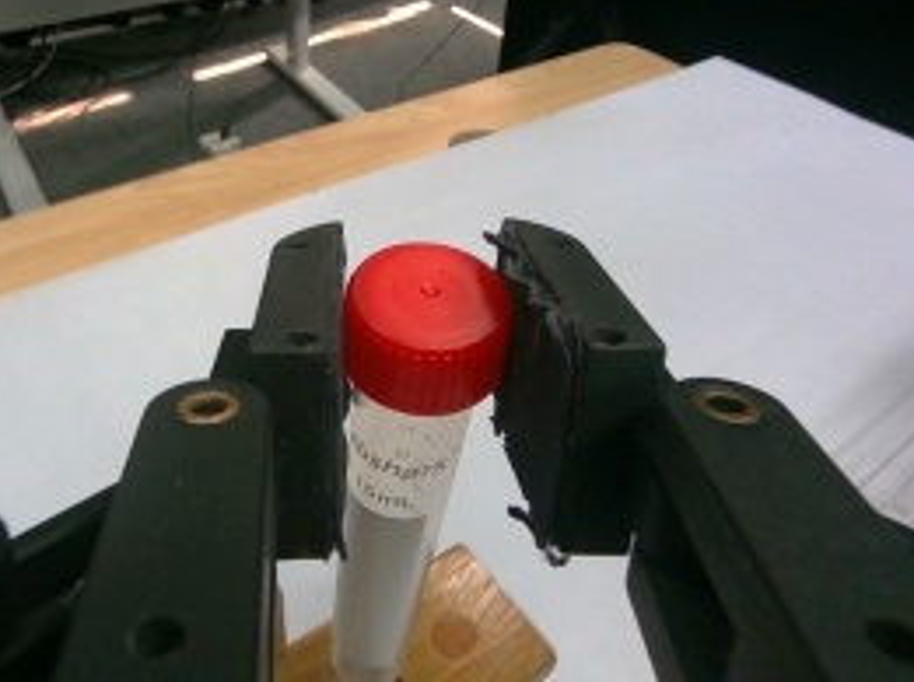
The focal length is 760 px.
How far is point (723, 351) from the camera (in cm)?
37.1
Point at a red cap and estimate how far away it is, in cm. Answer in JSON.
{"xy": [425, 295], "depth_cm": 8.6}
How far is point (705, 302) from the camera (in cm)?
39.8
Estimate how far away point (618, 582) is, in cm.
27.6
